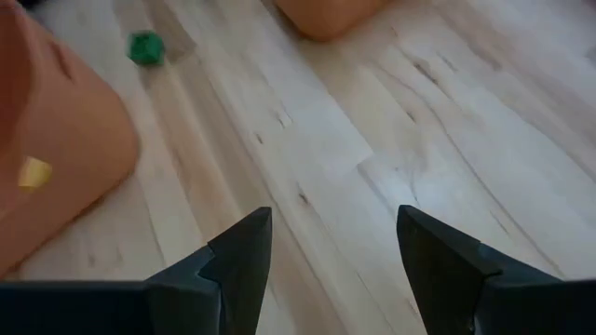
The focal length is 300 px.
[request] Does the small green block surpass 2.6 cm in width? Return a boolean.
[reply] True
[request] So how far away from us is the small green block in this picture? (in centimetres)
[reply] 35.5
